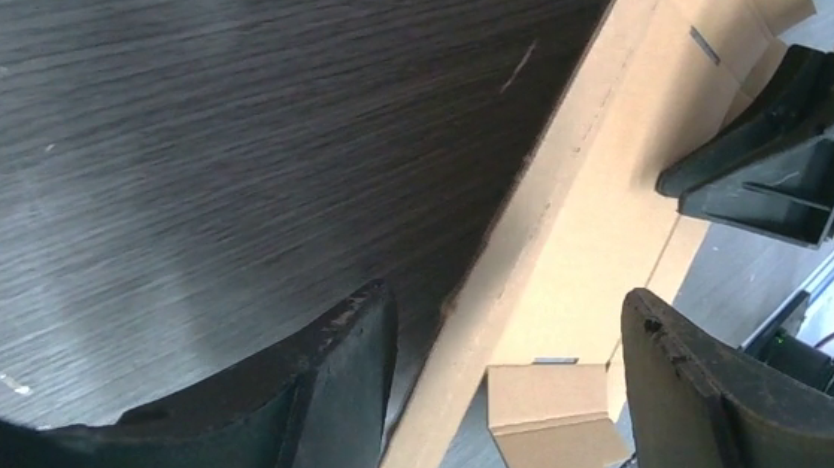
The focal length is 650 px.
If a pan meant to centre the cardboard at pixel x=588, y=237 went the right way but far too far, which edge of the view would the cardboard at pixel x=588, y=237 drift toward, right or left?
Answer: left
Suppose two copies of the cardboard at pixel x=588, y=237 slid sideways at the same speed in opposite directions. Which way, right or left, is the one that exits the photo last going?
Answer: left
